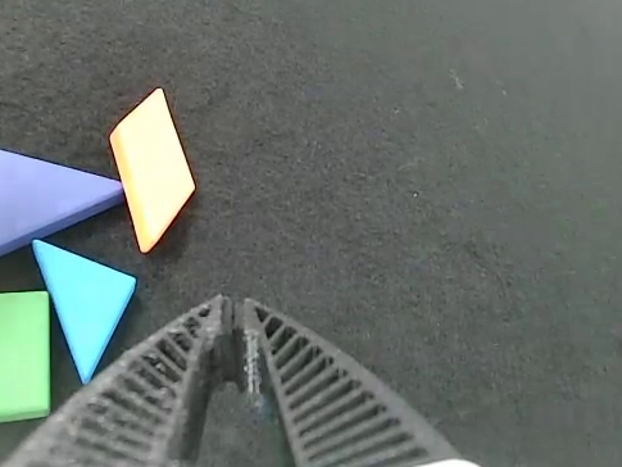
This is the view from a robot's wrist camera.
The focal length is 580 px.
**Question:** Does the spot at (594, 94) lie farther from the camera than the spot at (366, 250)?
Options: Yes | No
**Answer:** Yes

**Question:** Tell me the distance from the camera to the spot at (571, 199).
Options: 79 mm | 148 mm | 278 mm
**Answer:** 278 mm

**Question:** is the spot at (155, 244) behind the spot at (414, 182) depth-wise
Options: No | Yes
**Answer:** No

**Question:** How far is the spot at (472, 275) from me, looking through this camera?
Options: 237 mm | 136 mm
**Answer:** 237 mm

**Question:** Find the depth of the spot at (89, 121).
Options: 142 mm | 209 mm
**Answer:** 209 mm

